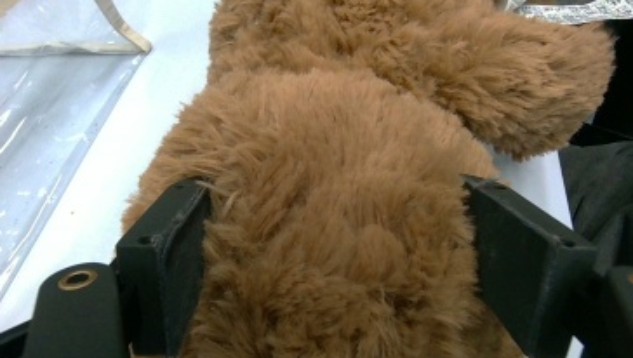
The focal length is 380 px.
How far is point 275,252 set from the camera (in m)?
0.082

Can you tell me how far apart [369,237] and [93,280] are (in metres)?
0.053

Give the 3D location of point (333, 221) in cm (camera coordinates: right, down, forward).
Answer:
(0.4, 0.9, 8.3)

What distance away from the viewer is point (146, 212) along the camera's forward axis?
0.074 meters

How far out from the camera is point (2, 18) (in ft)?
1.233

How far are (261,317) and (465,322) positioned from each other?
0.044 m

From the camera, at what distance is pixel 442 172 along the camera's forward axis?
0.093 m

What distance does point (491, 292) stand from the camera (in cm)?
8.2

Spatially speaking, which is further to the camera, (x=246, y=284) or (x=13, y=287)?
(x=13, y=287)

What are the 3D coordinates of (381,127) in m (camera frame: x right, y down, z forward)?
(0.016, -0.013, 0.097)

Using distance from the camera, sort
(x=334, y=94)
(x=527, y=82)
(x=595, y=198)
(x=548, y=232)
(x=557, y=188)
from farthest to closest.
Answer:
(x=595, y=198)
(x=557, y=188)
(x=527, y=82)
(x=334, y=94)
(x=548, y=232)

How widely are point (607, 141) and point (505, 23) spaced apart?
0.391 metres

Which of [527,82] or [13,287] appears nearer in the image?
[527,82]

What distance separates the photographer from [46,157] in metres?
0.264

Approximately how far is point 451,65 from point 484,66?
11 millimetres

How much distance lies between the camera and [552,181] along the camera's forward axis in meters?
0.213

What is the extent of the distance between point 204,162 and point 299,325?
0.044 m

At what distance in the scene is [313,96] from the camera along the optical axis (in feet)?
0.327

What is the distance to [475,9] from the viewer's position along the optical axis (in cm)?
13.9

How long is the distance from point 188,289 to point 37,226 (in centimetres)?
21.8

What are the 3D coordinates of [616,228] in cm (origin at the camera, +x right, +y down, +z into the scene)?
(22.5, 3.7, 29.2)

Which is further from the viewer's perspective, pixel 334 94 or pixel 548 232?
pixel 334 94

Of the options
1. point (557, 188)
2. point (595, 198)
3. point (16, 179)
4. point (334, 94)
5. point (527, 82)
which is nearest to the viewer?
point (334, 94)
